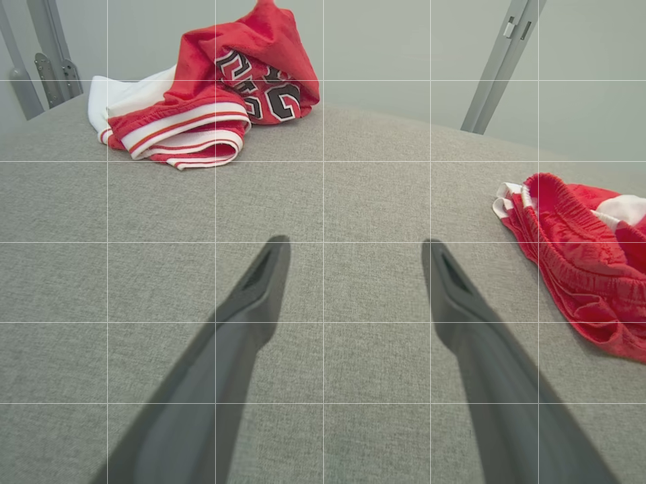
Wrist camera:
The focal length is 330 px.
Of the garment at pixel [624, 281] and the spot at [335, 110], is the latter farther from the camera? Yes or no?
Yes.
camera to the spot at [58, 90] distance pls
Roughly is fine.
77 centimetres.
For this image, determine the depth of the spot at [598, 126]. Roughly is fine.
69 centimetres.
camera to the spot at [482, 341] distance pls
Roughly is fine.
7 centimetres.
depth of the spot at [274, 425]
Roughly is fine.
16 centimetres.
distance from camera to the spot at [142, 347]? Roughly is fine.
18 centimetres.
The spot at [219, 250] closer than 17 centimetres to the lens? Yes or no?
No.
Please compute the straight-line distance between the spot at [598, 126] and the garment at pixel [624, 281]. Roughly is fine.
73 centimetres.
